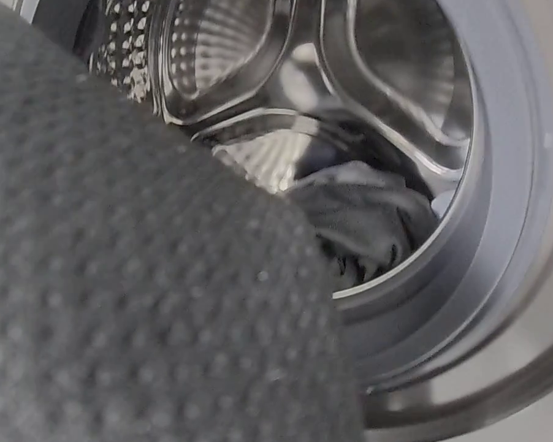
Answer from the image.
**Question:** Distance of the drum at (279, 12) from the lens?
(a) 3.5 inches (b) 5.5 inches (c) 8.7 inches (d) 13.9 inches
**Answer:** d

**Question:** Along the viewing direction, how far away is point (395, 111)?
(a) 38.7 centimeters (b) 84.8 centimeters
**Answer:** a

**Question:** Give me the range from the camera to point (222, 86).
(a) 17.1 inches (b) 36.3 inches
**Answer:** a

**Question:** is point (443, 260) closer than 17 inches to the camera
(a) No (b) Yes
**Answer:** b

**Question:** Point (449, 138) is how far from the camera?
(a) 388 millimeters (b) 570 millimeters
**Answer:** a

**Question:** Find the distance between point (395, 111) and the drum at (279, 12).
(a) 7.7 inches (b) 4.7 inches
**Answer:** a

